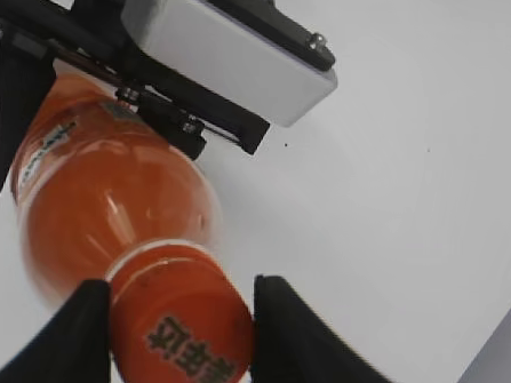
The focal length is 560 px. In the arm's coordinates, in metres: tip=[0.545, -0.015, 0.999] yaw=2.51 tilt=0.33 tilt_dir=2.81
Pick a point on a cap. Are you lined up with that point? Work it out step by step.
Cap: pixel (184, 338)
Going straight down, the gripper lands at: (183, 321)
Error right in the image ~ -0.003 m
Error up in the image ~ 0.002 m
Image right, in the arm's axes = (cos(yaw), sin(yaw)) = (cos(2.51), sin(2.51)) = (-0.807, 0.590)
Image up, in the arm's axes = (-sin(yaw), cos(yaw)) = (-0.590, -0.807)
Move = error right * image right + error up * image up = -0.003 * (-0.807, 0.590) + 0.002 * (-0.590, -0.807) = (0.001, -0.003) m
Goal = tip + move = (0.545, -0.015) + (0.001, -0.003) = (0.546, -0.018) m
Length of the move = sqrt(0.001**2 + (-0.003)**2) = 0.003 m
Lined up (within 0.02 m)? 0.003 < 0.02, so yes
